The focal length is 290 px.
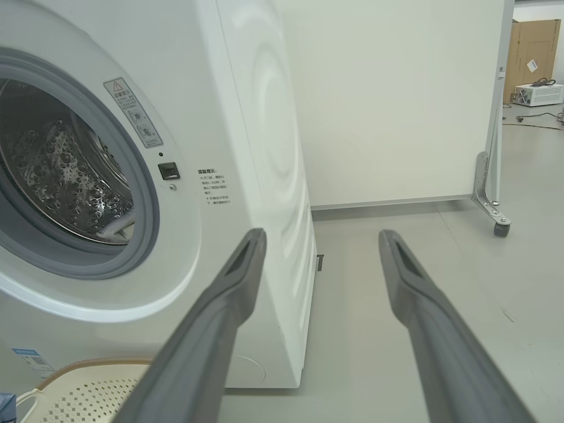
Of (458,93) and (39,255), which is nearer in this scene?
(39,255)

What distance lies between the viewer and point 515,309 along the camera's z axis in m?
0.59

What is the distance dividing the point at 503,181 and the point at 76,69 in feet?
4.57

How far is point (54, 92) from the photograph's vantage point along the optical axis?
1.070 ft

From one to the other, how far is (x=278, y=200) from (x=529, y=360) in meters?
0.56

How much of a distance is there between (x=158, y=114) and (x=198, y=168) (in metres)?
0.07

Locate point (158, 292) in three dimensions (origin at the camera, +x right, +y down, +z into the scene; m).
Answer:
(-0.187, 0.123, 0.458)

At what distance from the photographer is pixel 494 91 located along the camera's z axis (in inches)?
31.18

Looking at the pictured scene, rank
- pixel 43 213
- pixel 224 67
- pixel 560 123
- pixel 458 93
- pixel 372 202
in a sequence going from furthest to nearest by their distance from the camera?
pixel 560 123 → pixel 372 202 → pixel 458 93 → pixel 43 213 → pixel 224 67

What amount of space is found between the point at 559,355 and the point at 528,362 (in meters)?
0.06

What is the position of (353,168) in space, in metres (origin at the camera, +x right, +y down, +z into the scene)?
(0.241, -0.147, 0.949)

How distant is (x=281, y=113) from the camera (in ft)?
1.69

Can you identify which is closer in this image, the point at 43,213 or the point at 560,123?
the point at 43,213

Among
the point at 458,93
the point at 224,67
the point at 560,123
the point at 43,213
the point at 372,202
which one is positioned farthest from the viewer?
the point at 560,123

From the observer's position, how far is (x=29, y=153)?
1.954 ft

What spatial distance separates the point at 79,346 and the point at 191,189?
418 millimetres

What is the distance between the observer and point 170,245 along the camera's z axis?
416 millimetres

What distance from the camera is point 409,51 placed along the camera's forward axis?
2.526 feet

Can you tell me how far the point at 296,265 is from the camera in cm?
57.7

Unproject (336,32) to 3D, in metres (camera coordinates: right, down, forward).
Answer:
(0.151, -0.497, 0.771)

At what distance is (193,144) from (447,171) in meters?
0.89

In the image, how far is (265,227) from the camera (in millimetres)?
403

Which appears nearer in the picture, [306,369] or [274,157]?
[274,157]
